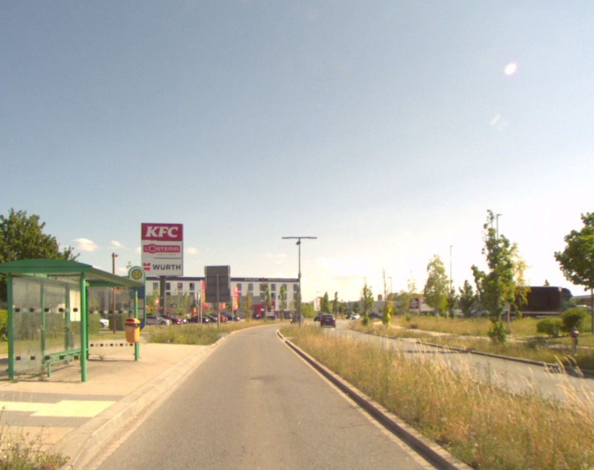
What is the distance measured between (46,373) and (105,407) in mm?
2907

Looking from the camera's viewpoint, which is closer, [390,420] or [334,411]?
[390,420]

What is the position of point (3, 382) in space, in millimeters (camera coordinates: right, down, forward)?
(-6467, 3212, 9303)

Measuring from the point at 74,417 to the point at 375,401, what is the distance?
4.89 m

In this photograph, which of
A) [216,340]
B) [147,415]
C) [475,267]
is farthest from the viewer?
[216,340]

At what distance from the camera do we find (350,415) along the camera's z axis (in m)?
7.34

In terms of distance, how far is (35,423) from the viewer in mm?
6071

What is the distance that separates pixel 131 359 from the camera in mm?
14684

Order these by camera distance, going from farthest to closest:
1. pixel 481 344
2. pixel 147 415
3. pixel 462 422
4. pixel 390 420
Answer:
pixel 481 344, pixel 147 415, pixel 390 420, pixel 462 422

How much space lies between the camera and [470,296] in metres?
56.0

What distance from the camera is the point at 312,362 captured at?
14634 millimetres

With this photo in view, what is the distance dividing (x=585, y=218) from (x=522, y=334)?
26.0ft

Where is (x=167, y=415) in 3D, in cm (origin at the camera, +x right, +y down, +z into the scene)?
(-231, 316, 756)

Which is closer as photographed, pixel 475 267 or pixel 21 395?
pixel 21 395

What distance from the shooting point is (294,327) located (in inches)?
1439

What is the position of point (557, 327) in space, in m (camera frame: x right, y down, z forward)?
(14.33, 5.27, 25.78)

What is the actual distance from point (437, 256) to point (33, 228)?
119 feet

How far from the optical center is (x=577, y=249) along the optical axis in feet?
80.3

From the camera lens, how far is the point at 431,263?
4649cm

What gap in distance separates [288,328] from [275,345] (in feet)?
32.4

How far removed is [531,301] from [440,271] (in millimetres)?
14112

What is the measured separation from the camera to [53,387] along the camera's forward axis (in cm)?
891

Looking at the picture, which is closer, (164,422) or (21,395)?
(164,422)
